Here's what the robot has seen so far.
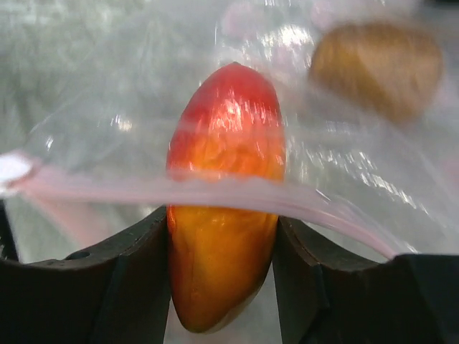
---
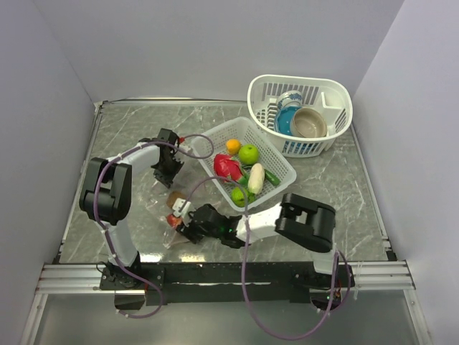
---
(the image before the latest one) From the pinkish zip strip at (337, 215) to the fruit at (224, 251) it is eight centimetres.
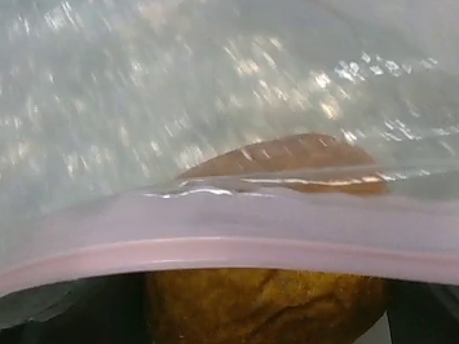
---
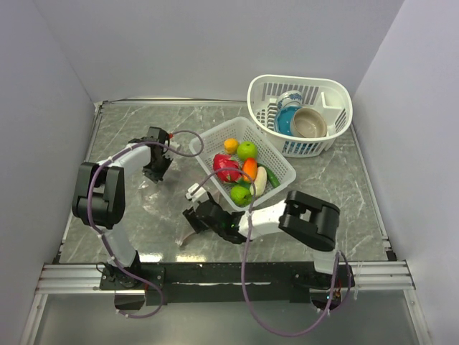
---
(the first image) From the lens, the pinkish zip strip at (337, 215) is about sixteen centimetres away.
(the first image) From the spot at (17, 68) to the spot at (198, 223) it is sixteen centimetres.
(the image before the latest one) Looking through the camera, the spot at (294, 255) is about twelve centimetres away.
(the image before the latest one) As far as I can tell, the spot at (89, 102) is seventeen centimetres from the camera.
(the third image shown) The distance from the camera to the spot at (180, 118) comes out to sixteen centimetres.
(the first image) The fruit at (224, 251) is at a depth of ten centimetres.
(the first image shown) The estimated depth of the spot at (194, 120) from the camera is twelve centimetres.
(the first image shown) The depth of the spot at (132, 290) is eight centimetres.
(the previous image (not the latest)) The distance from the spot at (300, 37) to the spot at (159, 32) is five centimetres.
